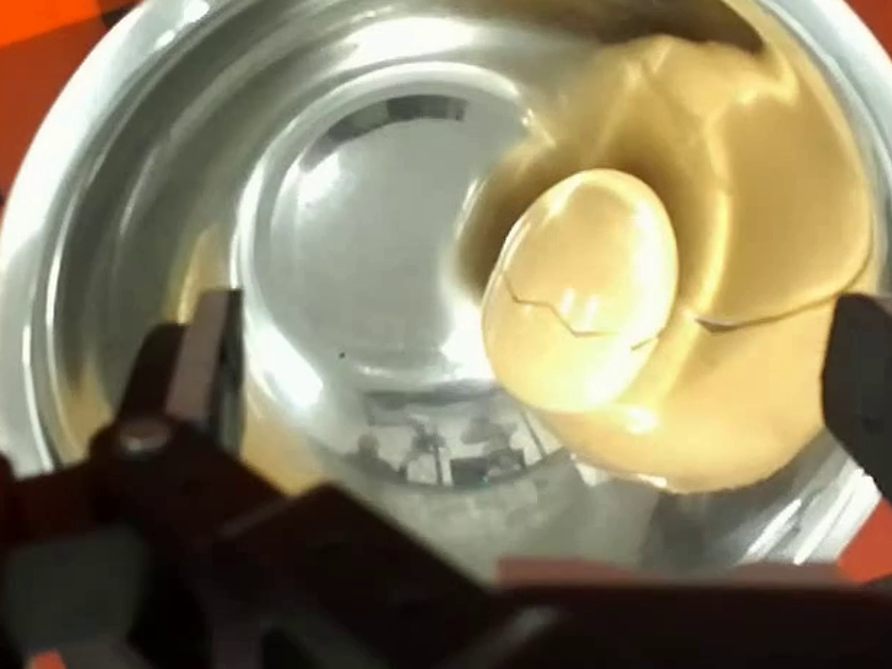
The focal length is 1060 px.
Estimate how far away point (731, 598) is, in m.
0.096
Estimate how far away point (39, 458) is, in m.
0.219
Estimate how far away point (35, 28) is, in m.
0.268
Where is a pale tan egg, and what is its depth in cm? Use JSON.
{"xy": [578, 285], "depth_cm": 27.2}
